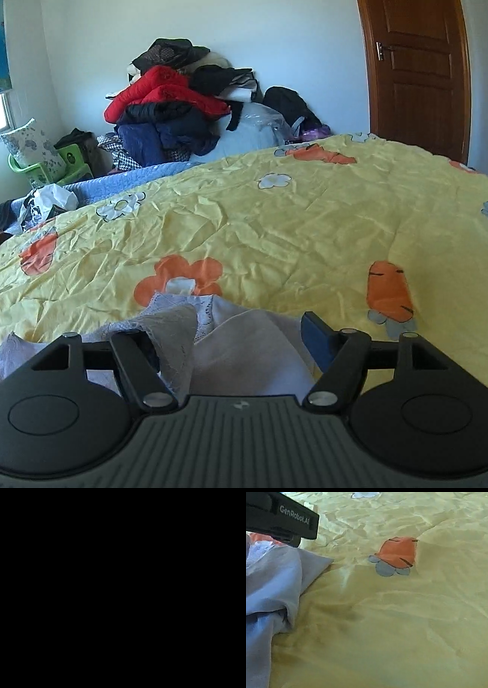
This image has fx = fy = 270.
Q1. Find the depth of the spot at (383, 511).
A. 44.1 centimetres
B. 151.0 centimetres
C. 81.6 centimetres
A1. A

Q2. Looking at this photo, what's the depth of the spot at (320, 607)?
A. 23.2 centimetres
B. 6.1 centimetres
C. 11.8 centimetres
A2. A

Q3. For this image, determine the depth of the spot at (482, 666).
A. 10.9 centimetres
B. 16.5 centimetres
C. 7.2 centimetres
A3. B

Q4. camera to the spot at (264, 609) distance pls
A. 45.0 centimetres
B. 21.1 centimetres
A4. B

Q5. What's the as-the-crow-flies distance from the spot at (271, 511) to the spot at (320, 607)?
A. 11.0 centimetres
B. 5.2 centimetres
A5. A

